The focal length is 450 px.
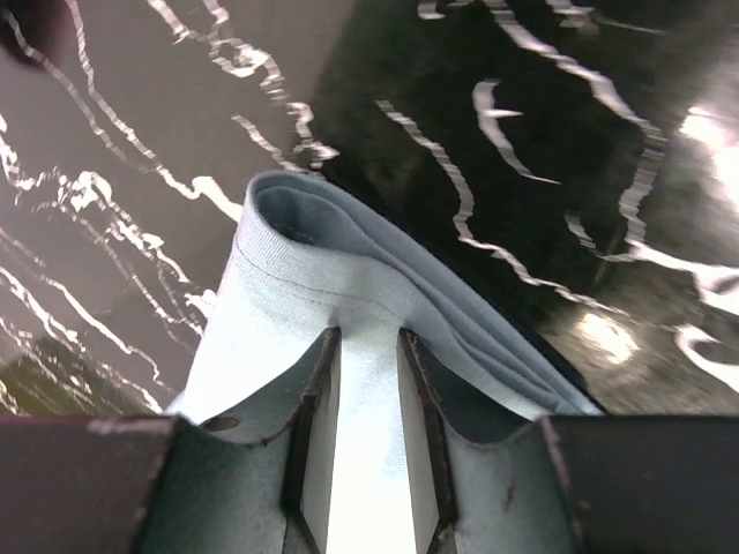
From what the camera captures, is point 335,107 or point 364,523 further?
point 364,523

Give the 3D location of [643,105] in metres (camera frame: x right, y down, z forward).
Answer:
(0.054, -0.036, 0.090)

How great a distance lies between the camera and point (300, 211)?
13.9cm

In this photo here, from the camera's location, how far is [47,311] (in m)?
0.267

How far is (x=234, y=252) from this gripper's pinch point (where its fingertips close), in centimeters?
5.5

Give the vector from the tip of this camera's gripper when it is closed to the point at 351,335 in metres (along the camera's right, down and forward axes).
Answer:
(-0.006, -0.001, 0.004)

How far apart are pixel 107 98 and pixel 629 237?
167 millimetres

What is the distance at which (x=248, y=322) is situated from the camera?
0.170 meters

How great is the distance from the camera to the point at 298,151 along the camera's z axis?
0.132 m

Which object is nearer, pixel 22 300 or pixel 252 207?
pixel 252 207

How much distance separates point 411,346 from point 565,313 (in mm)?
43

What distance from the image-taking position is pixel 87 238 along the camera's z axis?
20.6 cm

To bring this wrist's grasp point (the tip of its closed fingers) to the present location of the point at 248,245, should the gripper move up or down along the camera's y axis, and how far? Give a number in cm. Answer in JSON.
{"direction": "up", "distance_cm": 3.1}

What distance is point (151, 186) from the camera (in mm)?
167

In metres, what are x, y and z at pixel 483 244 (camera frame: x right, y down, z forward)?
(0.029, -0.010, 0.122)

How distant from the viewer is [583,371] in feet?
0.423

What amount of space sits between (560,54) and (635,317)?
0.218 ft

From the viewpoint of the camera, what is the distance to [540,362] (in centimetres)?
13.1

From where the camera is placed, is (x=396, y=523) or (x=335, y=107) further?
(x=396, y=523)

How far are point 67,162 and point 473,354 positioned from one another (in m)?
0.177

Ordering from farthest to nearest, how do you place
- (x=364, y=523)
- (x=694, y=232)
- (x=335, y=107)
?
1. (x=364, y=523)
2. (x=335, y=107)
3. (x=694, y=232)

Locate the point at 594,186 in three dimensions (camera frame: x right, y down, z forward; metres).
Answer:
(0.050, -0.022, 0.102)

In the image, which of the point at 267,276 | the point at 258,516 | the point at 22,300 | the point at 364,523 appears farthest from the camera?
the point at 22,300

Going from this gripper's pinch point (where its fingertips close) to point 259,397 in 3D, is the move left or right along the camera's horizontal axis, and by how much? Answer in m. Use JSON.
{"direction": "left", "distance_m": 0.021}

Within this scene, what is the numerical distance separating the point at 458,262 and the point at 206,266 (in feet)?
0.340

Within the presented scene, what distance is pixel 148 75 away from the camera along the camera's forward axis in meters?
0.141

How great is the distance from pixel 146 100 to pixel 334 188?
7.3 centimetres
